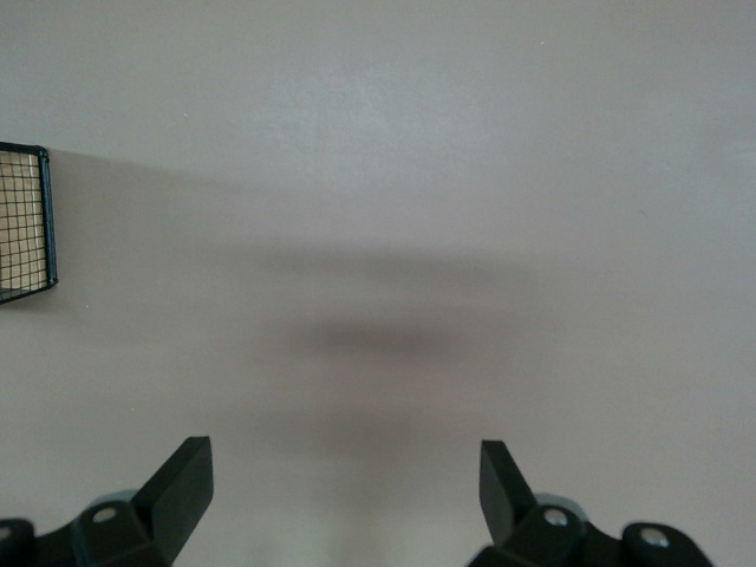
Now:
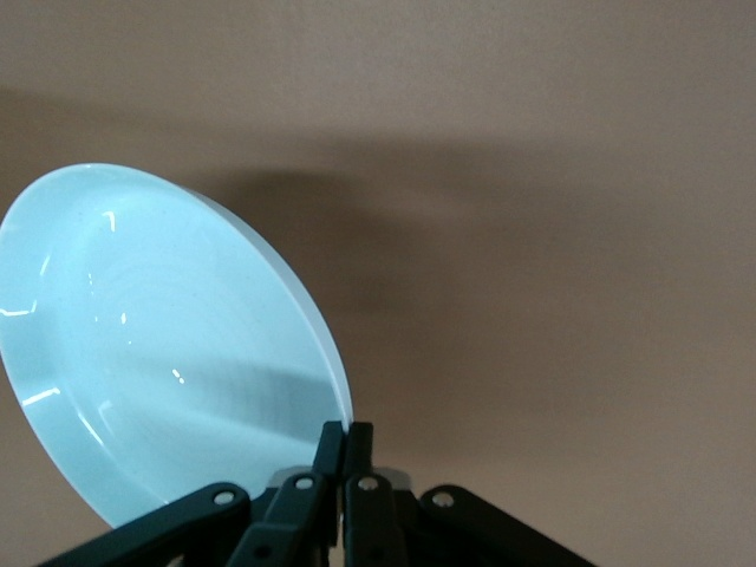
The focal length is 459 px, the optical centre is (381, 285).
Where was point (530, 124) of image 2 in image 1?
[460, 191]
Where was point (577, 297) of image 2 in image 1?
[497, 300]
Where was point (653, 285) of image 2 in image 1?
[545, 292]
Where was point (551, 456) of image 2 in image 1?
[490, 421]
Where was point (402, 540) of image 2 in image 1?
on the gripper
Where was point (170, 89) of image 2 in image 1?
[245, 167]
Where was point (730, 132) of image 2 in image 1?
[575, 198]
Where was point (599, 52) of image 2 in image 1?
[496, 152]
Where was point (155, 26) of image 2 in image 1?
[240, 133]
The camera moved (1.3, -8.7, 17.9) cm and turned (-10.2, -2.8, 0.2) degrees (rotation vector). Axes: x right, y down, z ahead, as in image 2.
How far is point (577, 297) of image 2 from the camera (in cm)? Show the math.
In image 1: (497, 300)
Lens distortion: small
With the camera's turn undone = (497, 300) rotated by (10.2, 2.8, -0.2) degrees = (522, 217)
Disparity in y = 217 − 297 = -80 px
Pixels from centre = 217 − 285 = -68 px
Depth = (focal length × move down − pixels from centre × move ahead) ÷ disparity = (459 × (-8.7) − (-68) × 17.9) ÷ (-80) = (-3993.3 − (-1217.2)) ÷ (-80) = -2776.1 ÷ (-80) = 34.7 cm
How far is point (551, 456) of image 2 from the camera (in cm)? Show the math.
In image 1: (490, 421)
Lens distortion: small
With the camera's turn undone = (490, 421) rotated by (10.2, 2.8, -0.2) degrees = (510, 336)
Disparity in y = 336 − 456 = -120 px
Pixels from centre = 336 − 285 = 51 px
Depth = (focal length × move down − pixels from centre × move ahead) ÷ disparity = (459 × (-8.7) − 51 × 17.9) ÷ (-120) = (-3993.3 − 912.9) ÷ (-120) = -4906.2 ÷ (-120) = 40.9 cm
